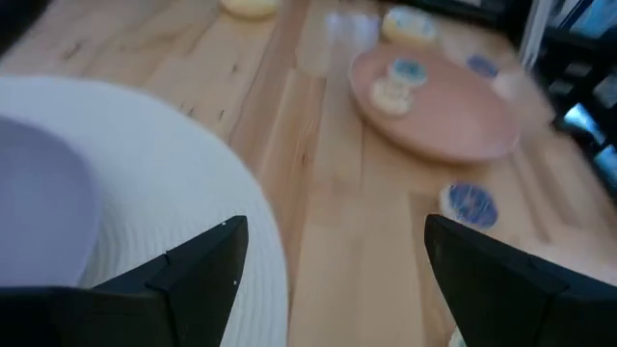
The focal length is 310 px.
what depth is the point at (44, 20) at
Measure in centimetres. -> approx. 32.3 cm
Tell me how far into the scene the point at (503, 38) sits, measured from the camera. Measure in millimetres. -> approx. 577 mm
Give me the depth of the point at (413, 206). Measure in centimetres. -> approx. 26.5 cm
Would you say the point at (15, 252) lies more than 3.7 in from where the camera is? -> yes
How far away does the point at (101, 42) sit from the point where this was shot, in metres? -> approx. 0.320 m
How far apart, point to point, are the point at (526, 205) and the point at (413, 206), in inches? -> approx. 4.8 in
